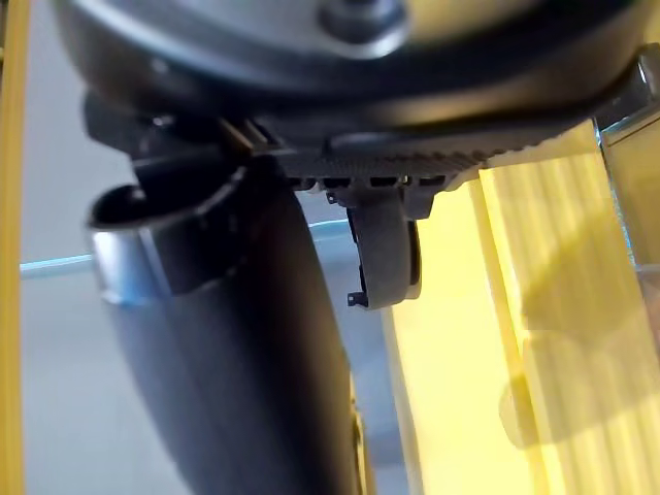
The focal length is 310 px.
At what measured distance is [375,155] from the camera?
65 millimetres

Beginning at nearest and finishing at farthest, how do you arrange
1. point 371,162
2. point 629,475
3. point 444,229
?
1. point 371,162
2. point 629,475
3. point 444,229

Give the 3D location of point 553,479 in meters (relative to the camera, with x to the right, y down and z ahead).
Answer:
(0.068, 0.071, 0.098)

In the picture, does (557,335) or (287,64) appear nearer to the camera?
(287,64)

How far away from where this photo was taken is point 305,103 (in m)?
0.05

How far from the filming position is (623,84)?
0.06 m

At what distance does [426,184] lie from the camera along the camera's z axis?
0.11m

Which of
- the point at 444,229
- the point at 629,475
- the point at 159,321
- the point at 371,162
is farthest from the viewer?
the point at 444,229

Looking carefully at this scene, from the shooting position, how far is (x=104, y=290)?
0.04 metres

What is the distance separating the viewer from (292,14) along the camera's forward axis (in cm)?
4.6

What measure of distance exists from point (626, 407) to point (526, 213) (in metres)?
0.07

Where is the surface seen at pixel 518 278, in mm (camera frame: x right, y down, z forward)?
(60, 8, 103)

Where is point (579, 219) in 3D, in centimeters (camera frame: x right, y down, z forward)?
(7.9, -1.2, 10.1)

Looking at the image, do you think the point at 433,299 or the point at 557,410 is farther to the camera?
the point at 433,299

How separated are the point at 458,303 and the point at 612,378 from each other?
0.224 ft

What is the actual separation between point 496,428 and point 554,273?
7.8 cm

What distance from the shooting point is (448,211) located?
15.0 cm

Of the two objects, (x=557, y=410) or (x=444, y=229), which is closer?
(x=557, y=410)

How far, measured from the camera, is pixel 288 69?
0.163ft

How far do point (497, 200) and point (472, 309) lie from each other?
0.06m

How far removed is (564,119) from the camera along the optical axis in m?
0.06

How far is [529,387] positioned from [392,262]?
7.8 cm

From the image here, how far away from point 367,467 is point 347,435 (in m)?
0.03
